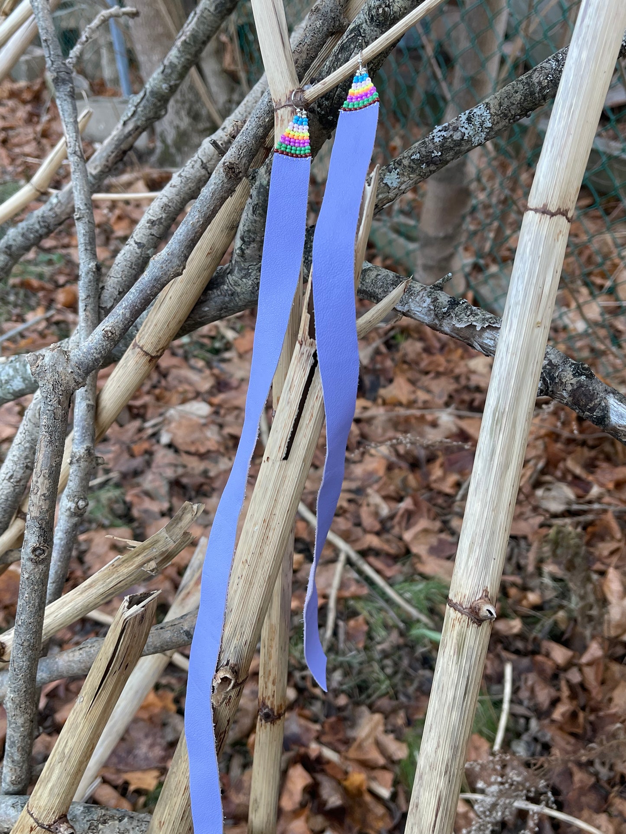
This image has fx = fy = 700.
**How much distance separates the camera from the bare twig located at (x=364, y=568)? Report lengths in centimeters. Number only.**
64.2

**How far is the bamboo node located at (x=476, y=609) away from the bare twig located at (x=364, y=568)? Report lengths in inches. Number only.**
17.1

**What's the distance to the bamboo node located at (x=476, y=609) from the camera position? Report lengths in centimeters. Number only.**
21.4

